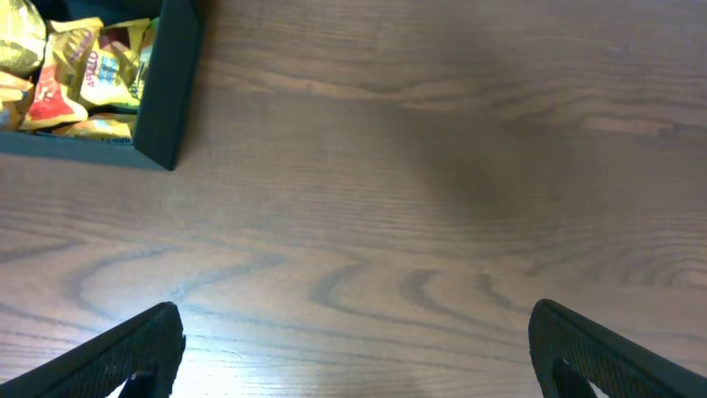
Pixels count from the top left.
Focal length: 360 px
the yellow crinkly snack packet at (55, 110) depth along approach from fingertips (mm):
264
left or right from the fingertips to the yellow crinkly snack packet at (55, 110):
left
